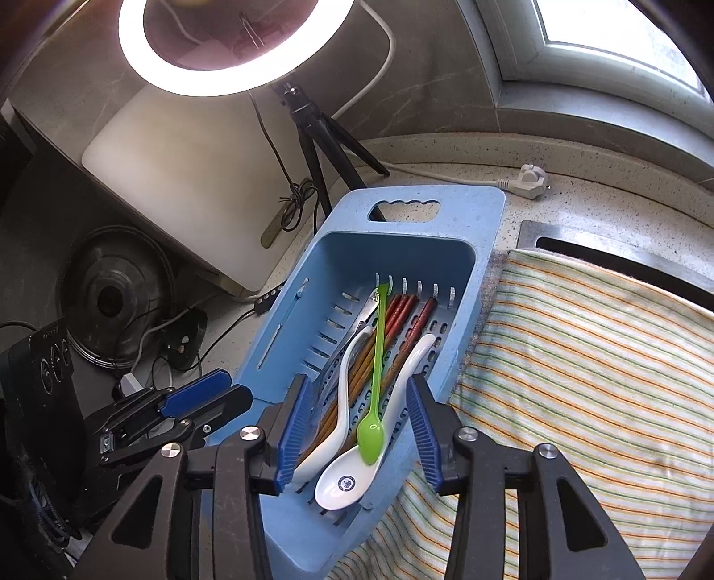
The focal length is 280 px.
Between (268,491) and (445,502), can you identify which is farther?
(445,502)

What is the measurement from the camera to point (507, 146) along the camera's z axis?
0.848ft

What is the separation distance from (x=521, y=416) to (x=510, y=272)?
0.372 feet

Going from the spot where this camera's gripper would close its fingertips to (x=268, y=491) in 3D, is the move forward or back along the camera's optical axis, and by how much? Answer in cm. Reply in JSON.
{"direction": "back", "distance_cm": 6.5}

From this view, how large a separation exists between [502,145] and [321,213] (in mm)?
276

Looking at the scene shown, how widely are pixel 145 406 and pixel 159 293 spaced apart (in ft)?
1.398

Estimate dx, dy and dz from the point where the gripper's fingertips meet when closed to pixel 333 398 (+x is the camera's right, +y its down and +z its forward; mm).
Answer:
(-26, 49, 128)

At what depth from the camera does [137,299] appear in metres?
0.418

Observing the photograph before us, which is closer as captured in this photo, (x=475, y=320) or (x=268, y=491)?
(x=268, y=491)

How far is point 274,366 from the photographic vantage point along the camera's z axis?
0.259 meters

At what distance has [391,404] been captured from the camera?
208 mm

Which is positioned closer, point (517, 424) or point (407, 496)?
point (517, 424)

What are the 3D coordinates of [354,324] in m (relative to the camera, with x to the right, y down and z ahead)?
(-0.005, 0.015, 0.282)

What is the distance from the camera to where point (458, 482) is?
0.205 ft

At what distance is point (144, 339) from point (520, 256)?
634 millimetres

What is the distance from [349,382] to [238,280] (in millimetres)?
232

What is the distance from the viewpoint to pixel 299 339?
0.275 m

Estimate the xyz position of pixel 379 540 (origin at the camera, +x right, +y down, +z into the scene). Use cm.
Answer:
(1.6, 18.3, 16.1)

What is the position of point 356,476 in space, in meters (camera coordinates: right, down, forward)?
(-0.002, 0.136, 0.195)

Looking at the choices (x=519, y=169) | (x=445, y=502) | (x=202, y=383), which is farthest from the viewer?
(x=519, y=169)

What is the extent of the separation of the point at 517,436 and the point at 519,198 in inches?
10.04

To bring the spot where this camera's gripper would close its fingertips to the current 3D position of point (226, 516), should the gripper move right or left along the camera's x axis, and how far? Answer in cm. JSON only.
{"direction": "left", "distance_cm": 3.2}

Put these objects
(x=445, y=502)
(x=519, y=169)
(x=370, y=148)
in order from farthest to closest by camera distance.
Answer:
(x=370, y=148) → (x=519, y=169) → (x=445, y=502)

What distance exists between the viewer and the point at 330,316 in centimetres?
29.7

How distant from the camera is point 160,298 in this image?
1.523 ft

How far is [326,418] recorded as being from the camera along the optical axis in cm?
24.6

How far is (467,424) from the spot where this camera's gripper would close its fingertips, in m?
0.095
